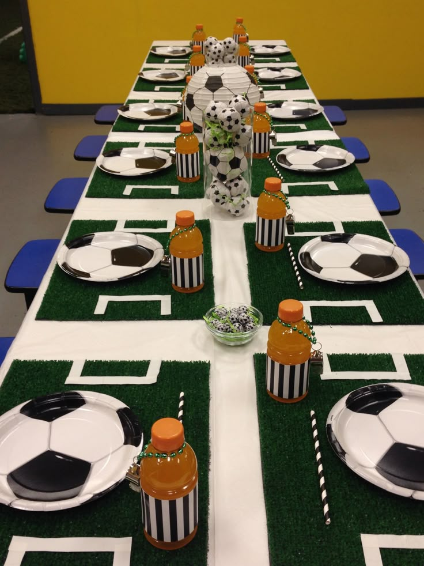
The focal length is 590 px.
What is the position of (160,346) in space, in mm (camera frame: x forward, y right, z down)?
(1280, -112, 137)

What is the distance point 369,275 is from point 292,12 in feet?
12.8

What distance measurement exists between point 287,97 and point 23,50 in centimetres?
448

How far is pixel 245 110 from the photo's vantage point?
164 centimetres

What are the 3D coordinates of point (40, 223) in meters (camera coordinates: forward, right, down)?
(3.41, -1.00, -0.35)

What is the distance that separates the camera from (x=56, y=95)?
5062 mm

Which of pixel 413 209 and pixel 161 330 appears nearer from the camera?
pixel 161 330

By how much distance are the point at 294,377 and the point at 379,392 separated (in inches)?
6.2

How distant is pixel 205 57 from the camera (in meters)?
2.89

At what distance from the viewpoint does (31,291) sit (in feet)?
6.12

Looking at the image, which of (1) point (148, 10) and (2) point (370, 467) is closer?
(2) point (370, 467)

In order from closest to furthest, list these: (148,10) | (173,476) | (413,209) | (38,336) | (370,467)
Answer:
1. (173,476)
2. (370,467)
3. (38,336)
4. (413,209)
5. (148,10)

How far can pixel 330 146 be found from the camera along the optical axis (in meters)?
2.27

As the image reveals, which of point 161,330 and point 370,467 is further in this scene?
point 161,330

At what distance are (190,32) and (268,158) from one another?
3.08 m

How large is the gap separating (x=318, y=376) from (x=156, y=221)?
0.83 m

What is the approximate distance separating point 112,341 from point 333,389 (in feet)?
1.60

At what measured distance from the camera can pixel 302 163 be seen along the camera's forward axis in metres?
2.16

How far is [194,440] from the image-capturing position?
3.39 feet

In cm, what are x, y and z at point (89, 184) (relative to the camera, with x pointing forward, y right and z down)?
(205, -43, -34)

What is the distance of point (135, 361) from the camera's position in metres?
1.23

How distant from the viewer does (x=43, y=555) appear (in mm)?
847

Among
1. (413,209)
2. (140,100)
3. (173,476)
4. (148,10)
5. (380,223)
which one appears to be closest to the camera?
(173,476)
